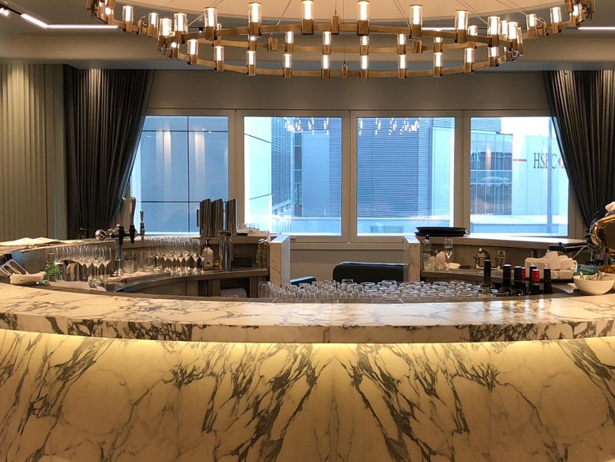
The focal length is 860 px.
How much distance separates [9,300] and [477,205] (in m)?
7.61

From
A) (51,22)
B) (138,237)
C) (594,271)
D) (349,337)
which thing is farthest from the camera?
(51,22)

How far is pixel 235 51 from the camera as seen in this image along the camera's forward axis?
9.35 meters

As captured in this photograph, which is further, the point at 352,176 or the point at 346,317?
the point at 352,176

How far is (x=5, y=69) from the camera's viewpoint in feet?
31.0

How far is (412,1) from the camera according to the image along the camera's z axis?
24.2ft

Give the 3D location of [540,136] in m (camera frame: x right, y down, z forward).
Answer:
(2.85, -1.15, 10.40)

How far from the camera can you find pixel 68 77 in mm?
10072

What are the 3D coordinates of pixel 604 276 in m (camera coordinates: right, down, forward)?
(1.40, 0.21, 4.00)

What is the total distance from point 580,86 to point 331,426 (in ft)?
25.2

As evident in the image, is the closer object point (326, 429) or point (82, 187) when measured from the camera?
point (326, 429)

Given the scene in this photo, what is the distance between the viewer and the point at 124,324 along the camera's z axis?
316 cm

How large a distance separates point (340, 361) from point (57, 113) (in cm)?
741

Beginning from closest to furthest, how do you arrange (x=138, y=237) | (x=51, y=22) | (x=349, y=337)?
(x=349, y=337)
(x=138, y=237)
(x=51, y=22)

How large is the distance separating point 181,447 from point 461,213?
296 inches

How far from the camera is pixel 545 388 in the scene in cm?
347

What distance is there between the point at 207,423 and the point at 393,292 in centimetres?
120

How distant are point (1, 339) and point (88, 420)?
0.66m

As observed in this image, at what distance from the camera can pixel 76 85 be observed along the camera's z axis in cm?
1015

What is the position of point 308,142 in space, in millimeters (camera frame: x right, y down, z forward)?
(21, -1096, 10645)

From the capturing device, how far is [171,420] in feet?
11.4

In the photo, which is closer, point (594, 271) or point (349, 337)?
point (349, 337)

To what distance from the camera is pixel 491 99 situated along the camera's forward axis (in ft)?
34.0
